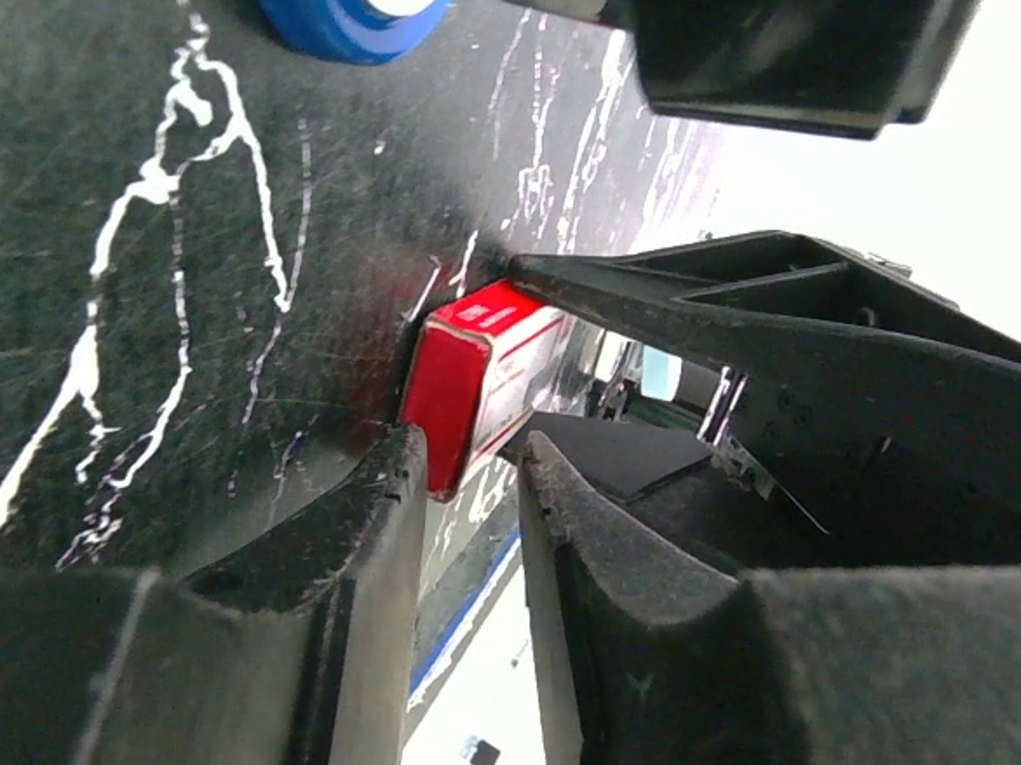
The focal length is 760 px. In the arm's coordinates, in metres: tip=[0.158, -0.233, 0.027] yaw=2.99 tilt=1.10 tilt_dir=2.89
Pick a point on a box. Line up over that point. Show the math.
Box: pixel (492, 338)
Where the gripper would land: (404, 414)
Error right in the picture ≈ 0.015 m
Error up in the picture ≈ 0.014 m
Picture right, in the arm's axes = (cos(yaw), sin(yaw)) = (cos(2.99), sin(2.99)) = (-0.989, 0.151)
Picture up, in the arm's axes = (-sin(yaw), cos(yaw)) = (-0.151, -0.989)
Move = error right × picture right + error up × picture up = 0.015 × (-0.989, 0.151) + 0.014 × (-0.151, -0.989) = (-0.017, -0.012) m
New position = tip + move = (0.158, -0.233) + (-0.017, -0.012) = (0.141, -0.245) m
Length of the move = √((-0.017)² + (-0.012)²) = 0.021 m
Lined up before the move (within 0.02 m)? 0.021 ≥ 0.02, so no
